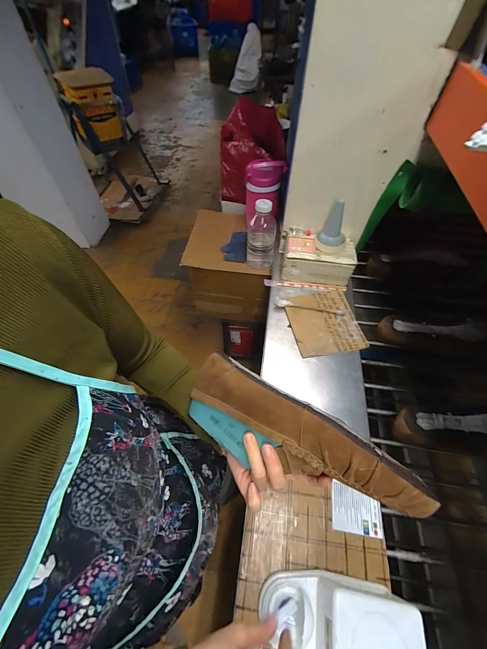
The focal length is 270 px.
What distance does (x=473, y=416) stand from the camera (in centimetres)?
56.1

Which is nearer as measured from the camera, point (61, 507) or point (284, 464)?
point (61, 507)

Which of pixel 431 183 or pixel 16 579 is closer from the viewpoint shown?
pixel 16 579

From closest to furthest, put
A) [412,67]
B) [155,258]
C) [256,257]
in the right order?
[412,67]
[256,257]
[155,258]

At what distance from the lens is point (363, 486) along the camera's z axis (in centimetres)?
26.9

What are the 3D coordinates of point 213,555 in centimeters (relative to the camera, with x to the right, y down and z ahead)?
(-11.6, 90.4, 105.1)

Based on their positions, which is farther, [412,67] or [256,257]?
[256,257]

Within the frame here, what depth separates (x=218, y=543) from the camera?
3.514 feet

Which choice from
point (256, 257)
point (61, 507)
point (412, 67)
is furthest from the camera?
point (256, 257)

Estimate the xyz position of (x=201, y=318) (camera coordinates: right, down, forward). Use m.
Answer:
(-0.269, -0.036, 1.730)

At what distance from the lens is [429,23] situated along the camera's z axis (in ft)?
1.42

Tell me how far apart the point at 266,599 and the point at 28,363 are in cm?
46.4

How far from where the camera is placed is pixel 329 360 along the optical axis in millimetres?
659

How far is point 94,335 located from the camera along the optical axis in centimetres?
21.9

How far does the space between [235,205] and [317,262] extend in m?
0.57

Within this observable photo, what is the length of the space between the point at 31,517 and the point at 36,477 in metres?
0.02

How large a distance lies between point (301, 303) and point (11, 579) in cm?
69.2

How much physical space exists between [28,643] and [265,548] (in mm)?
386

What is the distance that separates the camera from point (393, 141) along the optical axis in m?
0.59

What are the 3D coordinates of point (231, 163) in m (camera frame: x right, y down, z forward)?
(-0.045, -0.618, 1.031)

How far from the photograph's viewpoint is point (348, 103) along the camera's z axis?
1.813 feet

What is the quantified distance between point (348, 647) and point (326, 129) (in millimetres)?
877

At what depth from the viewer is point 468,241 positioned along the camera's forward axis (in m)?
0.98
